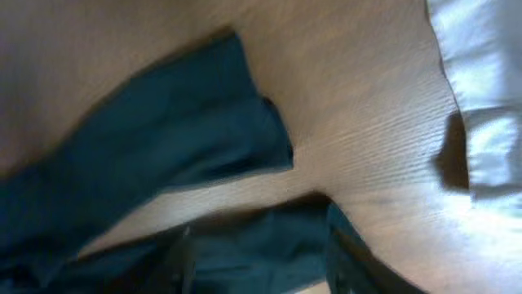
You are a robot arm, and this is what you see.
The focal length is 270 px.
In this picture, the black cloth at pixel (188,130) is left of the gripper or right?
Left.
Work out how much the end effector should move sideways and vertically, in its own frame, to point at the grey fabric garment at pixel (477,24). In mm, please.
The gripper should go 121mm right and 72mm up.
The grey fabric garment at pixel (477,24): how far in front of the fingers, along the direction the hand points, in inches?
3.5in forward.
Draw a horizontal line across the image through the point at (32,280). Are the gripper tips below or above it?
In the image, the gripper tips are above the point at (32,280).
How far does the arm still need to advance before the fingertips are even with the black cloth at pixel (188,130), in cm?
14.3cm ahead.
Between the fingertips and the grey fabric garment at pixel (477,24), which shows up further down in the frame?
The fingertips are further down in the frame.
